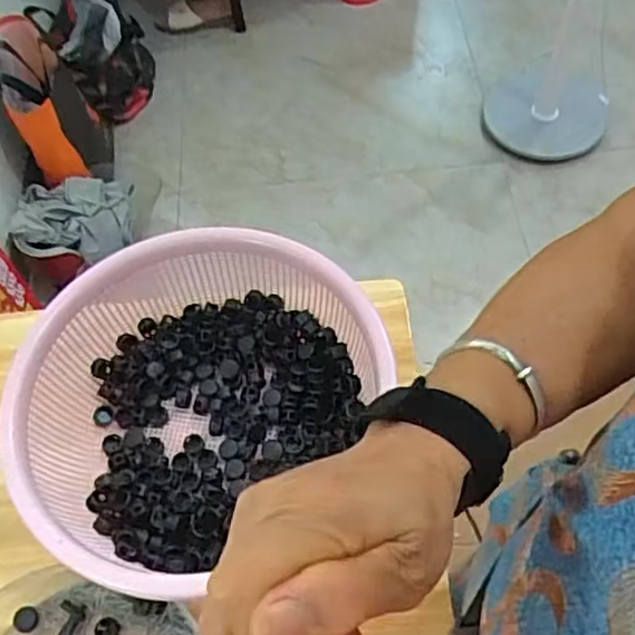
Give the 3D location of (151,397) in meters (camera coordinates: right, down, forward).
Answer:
(-0.142, 0.068, 0.603)

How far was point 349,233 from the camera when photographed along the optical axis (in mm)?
1757

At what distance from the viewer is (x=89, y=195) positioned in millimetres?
1565

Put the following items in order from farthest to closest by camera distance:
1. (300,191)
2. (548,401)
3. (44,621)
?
(300,191)
(44,621)
(548,401)

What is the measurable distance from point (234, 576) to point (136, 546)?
12.59 inches

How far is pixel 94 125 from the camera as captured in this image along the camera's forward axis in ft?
5.458

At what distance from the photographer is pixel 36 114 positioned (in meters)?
1.499

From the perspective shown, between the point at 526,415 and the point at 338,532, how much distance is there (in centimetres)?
12.4

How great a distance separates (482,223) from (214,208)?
2.172 ft

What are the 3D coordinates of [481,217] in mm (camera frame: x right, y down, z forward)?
(407, -250, 1759)

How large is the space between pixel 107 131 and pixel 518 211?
103.9 centimetres

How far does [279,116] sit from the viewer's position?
184.7 cm

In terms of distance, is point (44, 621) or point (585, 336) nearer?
point (585, 336)

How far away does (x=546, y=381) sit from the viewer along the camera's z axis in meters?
0.323

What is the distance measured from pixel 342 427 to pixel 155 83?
61.69 inches

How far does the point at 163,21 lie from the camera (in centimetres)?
186.3

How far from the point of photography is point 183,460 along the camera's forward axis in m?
0.575

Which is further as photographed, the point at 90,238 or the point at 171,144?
the point at 171,144

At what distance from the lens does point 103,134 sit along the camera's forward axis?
169.3 cm

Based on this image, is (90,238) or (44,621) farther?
(90,238)

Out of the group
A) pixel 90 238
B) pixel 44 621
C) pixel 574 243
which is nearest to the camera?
pixel 574 243

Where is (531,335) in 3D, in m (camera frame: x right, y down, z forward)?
(0.099, 0.008, 0.331)

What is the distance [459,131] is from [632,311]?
1.685 meters
